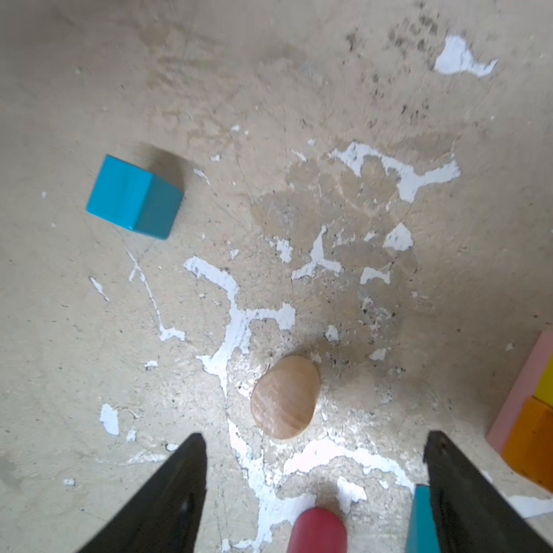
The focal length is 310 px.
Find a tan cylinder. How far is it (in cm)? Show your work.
Location: (285, 397)
Opposite edges: (254, 386), (316, 406)
Size in pixels = √((316 - 254)² + (406 - 386)²) = 65 px
Real size ≈ 2.9 cm
Depth = focal length · real size / size in pixels = 310 · 2.9 / 65 = 13.8 cm
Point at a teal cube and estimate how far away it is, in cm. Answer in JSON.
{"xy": [133, 197], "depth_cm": 15.6}
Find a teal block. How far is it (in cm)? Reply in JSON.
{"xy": [418, 520], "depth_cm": 14.8}
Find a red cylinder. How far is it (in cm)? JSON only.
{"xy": [316, 530], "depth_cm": 15.1}
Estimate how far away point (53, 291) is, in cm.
19.2
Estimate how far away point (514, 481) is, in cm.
15.4
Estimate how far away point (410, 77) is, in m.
0.172
